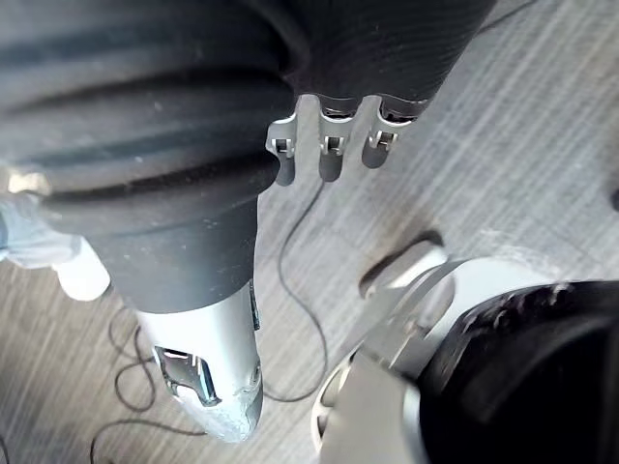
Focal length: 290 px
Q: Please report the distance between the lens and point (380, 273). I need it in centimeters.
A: 63.2 centimeters
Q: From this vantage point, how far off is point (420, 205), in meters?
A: 0.592 meters
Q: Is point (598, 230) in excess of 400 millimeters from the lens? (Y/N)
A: Y
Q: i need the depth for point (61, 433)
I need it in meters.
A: 0.929 meters
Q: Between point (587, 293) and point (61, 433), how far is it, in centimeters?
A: 133.9 centimeters
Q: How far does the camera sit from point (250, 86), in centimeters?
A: 4.6 centimeters
